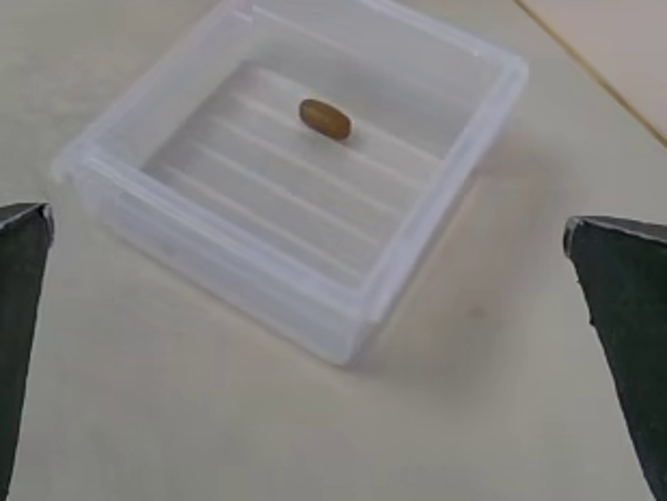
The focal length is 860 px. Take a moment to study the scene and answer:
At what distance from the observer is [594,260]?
104 millimetres

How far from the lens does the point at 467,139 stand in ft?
0.947

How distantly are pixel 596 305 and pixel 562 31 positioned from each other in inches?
10.07

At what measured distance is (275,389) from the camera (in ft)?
0.823

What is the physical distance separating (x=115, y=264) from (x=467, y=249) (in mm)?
114

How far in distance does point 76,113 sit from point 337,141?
0.095 m

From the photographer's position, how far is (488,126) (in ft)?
0.946

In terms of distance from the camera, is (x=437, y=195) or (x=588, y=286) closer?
(x=588, y=286)

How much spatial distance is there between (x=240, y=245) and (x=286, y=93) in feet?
0.269

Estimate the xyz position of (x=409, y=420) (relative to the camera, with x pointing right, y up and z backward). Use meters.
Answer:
(0.021, -0.047, -0.251)

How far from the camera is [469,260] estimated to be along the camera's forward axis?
11.21 inches

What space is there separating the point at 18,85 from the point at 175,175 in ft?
0.242

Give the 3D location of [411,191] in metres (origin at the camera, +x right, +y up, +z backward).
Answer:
(0.026, 0.021, -0.295)

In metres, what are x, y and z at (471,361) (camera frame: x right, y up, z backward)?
(0.041, -0.033, -0.265)

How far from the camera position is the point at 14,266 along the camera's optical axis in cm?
8.9

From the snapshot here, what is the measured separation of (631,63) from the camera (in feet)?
1.082

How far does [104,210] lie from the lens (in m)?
0.270

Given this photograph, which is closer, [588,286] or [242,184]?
[588,286]

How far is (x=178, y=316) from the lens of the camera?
0.851 feet

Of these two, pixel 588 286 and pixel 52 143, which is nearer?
pixel 588 286

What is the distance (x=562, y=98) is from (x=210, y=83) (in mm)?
134
